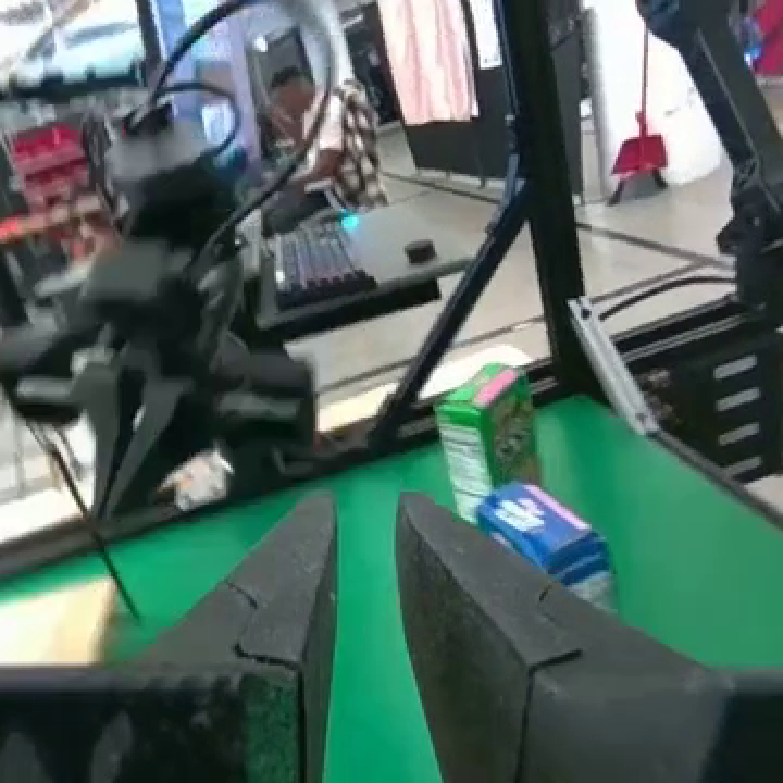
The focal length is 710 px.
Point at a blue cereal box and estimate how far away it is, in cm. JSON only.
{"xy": [529, 523], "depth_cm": 38.9}
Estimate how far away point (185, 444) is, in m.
0.395
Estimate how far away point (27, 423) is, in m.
0.428
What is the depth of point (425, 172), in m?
4.969
